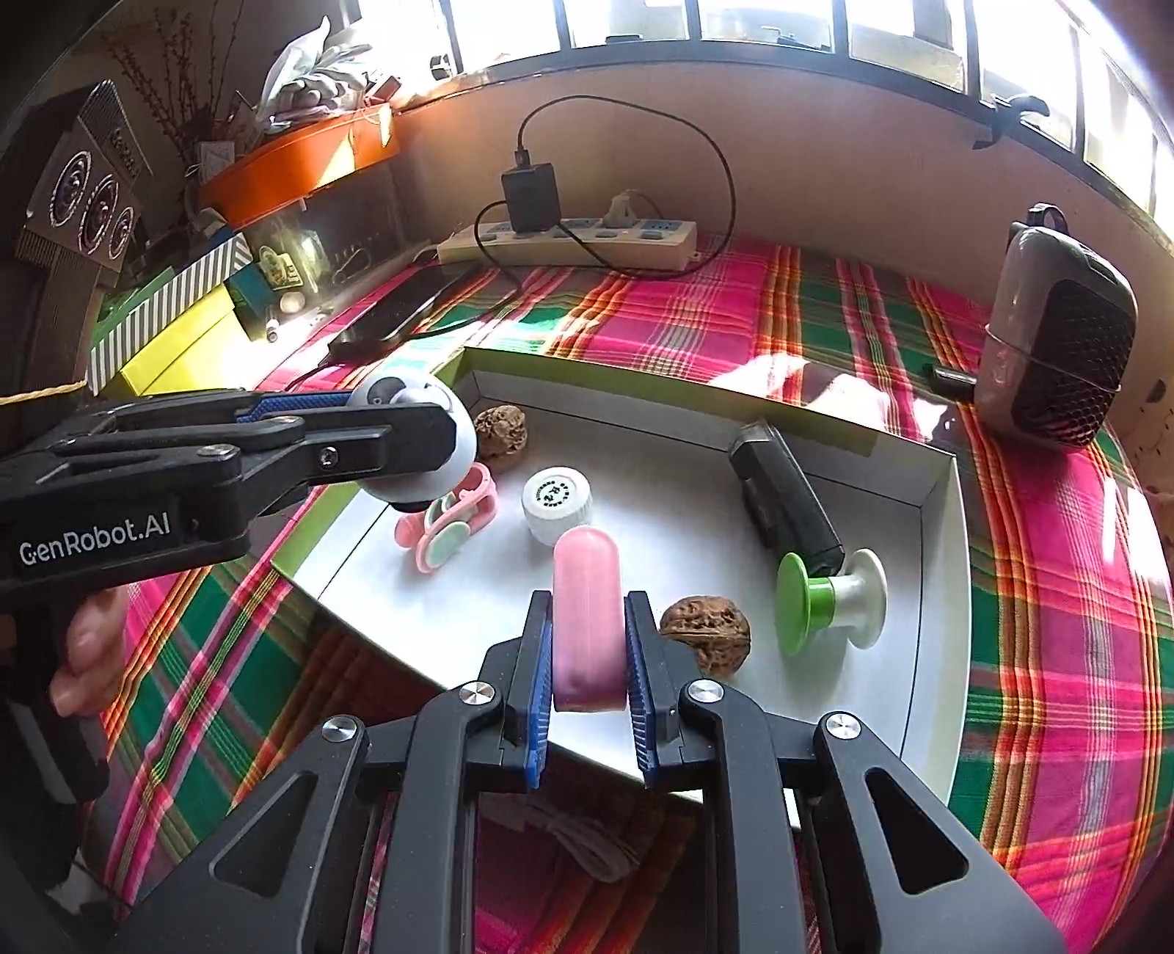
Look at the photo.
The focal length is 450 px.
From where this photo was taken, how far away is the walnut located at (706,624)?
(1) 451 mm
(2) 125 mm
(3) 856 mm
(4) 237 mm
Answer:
2
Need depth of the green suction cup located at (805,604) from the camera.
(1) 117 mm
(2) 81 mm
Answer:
1
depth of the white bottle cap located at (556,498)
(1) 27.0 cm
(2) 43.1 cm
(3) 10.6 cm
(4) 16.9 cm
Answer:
4
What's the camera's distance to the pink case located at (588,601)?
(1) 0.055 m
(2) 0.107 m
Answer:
2
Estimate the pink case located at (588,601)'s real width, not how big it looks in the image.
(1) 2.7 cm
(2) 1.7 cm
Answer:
2
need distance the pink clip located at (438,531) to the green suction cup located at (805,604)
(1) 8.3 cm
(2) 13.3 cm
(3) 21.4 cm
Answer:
2
